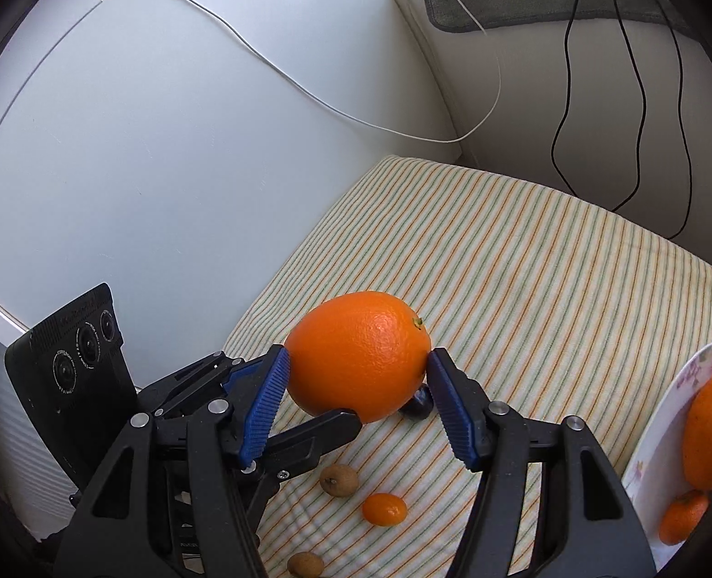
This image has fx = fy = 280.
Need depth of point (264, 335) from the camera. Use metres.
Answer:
0.280m.
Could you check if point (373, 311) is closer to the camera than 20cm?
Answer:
Yep.
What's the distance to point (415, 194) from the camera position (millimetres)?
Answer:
278mm.
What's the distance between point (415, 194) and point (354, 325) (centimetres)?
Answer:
21.2cm.
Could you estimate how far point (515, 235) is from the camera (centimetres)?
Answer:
19.8cm.
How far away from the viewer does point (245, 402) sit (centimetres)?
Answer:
7.6cm.
